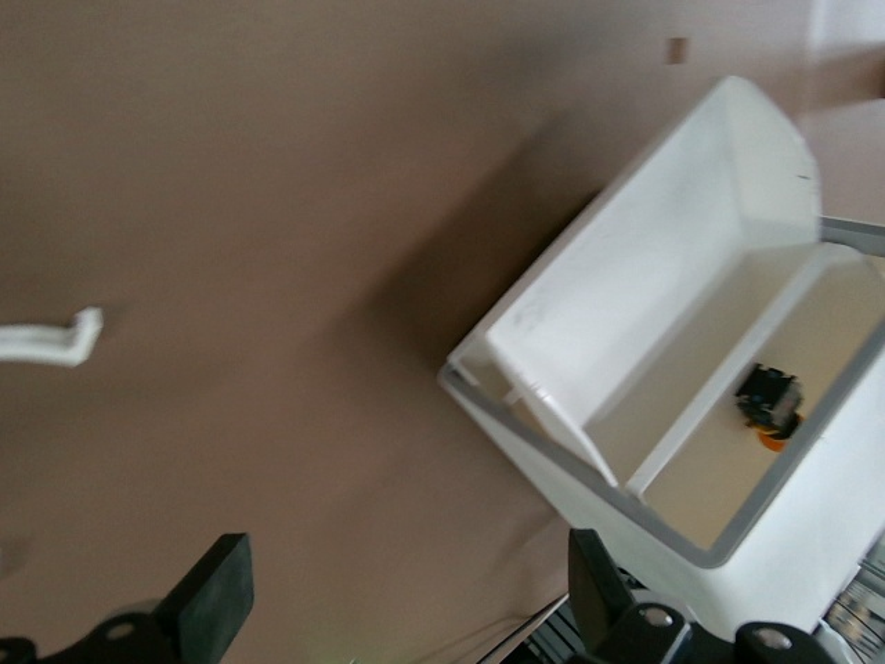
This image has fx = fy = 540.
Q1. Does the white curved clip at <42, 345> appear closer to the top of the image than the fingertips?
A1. Yes.

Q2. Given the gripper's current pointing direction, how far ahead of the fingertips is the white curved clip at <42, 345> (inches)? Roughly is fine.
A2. The white curved clip at <42, 345> lies ahead of the gripper tips, along the gripper axis, by 6 inches.

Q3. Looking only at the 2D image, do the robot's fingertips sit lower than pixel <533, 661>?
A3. No.

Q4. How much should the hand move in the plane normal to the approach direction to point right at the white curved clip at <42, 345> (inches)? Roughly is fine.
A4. For the TCP to aim directly at the white curved clip at <42, 345>, the required in-plane correction is 9 inches left and 2 inches up.

